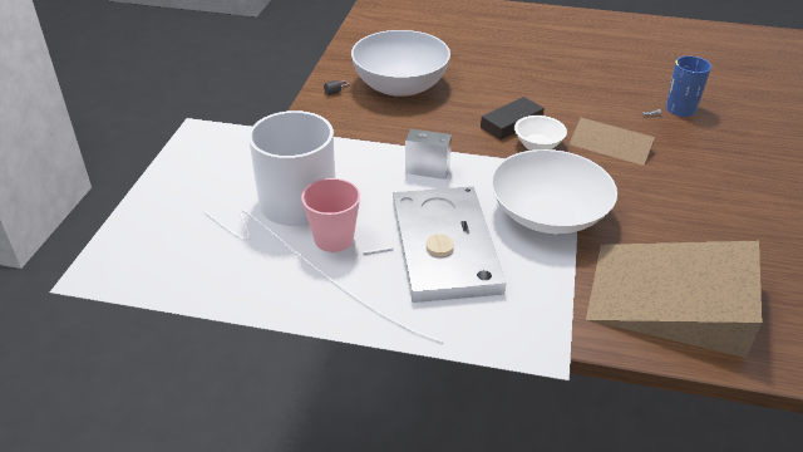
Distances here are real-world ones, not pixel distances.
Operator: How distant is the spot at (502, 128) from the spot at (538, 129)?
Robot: 7 centimeters
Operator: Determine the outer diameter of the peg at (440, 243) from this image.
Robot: 4 centimeters
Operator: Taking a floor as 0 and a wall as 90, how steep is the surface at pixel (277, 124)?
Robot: 90 deg
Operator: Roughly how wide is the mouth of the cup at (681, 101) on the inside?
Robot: 6 centimeters
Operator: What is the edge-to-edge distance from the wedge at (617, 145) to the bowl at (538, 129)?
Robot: 2 centimeters
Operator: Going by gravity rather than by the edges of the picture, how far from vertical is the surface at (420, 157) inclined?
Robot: 0 deg
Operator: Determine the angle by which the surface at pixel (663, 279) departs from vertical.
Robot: 72 deg
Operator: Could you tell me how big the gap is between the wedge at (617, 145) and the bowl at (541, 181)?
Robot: 11 centimeters
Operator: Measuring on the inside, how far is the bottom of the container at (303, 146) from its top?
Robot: 12 centimeters
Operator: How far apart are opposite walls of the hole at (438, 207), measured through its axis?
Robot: 5 centimeters
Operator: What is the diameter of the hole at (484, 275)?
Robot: 2 centimeters
